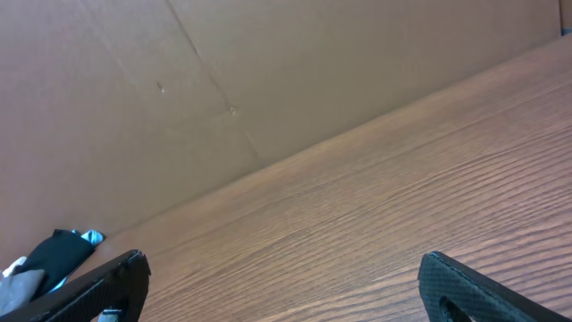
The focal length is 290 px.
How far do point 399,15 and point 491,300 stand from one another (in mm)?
605

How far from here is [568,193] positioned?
0.277 meters

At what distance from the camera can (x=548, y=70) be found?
478 mm

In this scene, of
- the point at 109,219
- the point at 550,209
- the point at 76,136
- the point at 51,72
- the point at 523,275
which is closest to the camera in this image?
the point at 523,275

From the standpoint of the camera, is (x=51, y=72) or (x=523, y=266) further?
(x=51, y=72)

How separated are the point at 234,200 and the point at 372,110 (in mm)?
349

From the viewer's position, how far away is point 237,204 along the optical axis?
1.865 feet

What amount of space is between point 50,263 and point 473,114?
0.882 metres

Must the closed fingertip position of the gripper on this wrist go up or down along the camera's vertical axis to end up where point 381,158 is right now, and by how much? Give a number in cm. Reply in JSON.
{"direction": "up", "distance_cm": 3.7}

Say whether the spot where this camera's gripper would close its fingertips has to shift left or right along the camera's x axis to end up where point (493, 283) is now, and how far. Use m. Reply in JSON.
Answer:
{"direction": "right", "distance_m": 0.051}

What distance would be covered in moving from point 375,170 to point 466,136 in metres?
0.139

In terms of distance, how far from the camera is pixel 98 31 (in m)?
0.535

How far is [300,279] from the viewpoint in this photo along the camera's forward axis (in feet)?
1.103

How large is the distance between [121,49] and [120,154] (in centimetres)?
22.4

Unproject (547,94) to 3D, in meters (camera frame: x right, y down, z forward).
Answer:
(0.388, -0.096, 0.422)

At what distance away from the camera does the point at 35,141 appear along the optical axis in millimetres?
618

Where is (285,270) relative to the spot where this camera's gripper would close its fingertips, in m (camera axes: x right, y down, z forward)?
(0.003, 0.102, 0.264)

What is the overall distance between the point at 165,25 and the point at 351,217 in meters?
0.478

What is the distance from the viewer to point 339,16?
550 mm

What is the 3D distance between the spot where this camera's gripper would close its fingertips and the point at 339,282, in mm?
242

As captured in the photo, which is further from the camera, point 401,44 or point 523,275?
point 401,44

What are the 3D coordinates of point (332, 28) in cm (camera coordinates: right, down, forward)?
(9.4, -25.4, 55.8)

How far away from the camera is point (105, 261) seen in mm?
616

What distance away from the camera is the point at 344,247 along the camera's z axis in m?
0.347

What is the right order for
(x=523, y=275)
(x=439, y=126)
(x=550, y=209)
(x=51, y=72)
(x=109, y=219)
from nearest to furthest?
(x=523, y=275)
(x=550, y=209)
(x=439, y=126)
(x=51, y=72)
(x=109, y=219)

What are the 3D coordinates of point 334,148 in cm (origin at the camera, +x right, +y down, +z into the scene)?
(10.3, -2.4, 58.4)

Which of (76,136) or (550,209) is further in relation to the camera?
(76,136)
